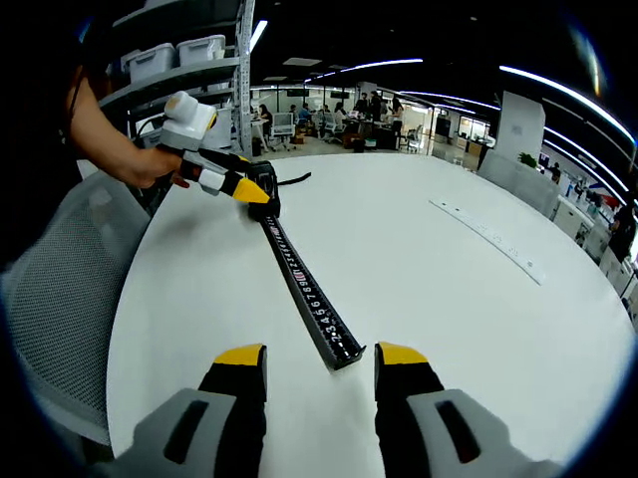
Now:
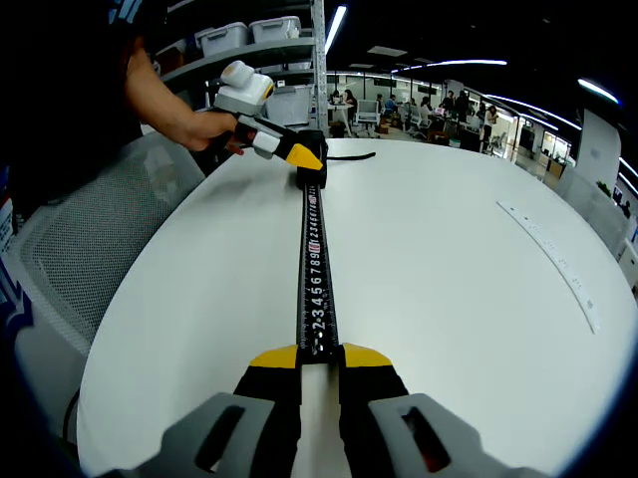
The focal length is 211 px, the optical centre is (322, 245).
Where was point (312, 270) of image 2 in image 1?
[308, 296]
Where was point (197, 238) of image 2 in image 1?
[173, 286]
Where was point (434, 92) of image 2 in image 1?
[346, 96]
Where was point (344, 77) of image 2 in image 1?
[258, 91]
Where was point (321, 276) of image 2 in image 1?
[318, 299]
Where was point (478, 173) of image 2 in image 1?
[405, 175]
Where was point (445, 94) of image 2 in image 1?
[358, 96]
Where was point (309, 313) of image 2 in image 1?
[324, 331]
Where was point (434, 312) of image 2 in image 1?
[408, 302]
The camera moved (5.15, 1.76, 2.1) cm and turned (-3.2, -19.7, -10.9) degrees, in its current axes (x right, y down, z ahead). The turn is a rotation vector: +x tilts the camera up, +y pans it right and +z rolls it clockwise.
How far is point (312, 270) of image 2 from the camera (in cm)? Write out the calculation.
Same point in image 1: (308, 296)
Lens distortion: small
With the camera's turn undone = (308, 296) rotated by (3.2, 19.7, 10.9) degrees = (373, 288)
Disparity in x = 373 − 312 = 61 px
Pixels from centre = 373 − 322 = 51 px
Depth = (focal length × move right − pixels from centre × move ahead) ÷ disparity = (211 × 5.15 − 51 × 2.1) ÷ 61 = (1086.65 − 107.1) ÷ 61 = 979.55 ÷ 61 = 16.1 cm
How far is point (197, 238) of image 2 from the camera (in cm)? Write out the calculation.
Same point in image 1: (173, 286)
Lens distortion: too large to triangulate
Depth ≈ 22.7 cm
